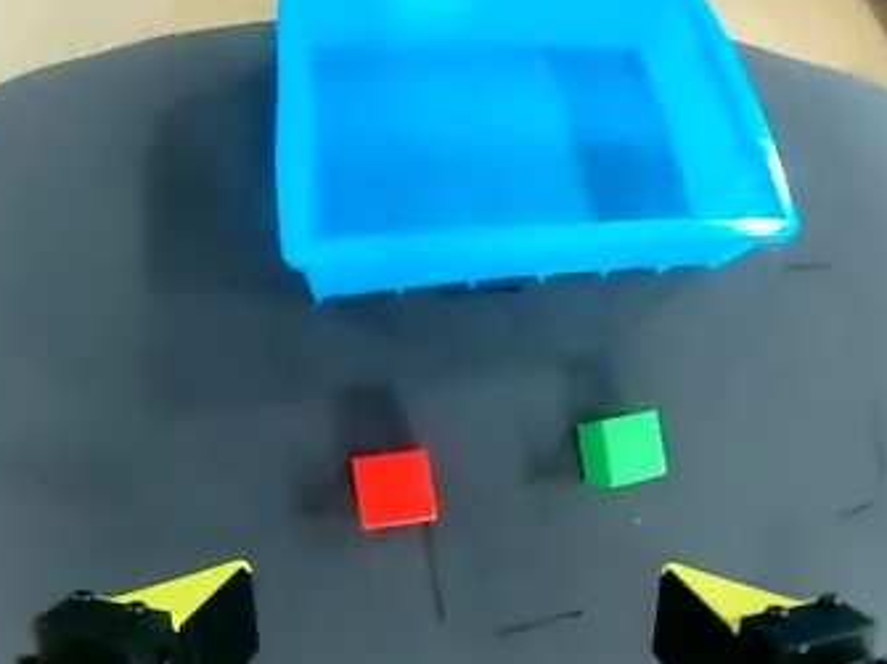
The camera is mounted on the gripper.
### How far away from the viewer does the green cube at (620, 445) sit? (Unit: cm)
23.2 centimetres

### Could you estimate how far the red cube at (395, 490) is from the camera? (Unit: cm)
21.7 centimetres

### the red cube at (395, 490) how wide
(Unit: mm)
31 millimetres

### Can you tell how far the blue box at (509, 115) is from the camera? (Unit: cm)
27.8 centimetres

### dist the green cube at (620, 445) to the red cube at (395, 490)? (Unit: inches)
3.8 inches

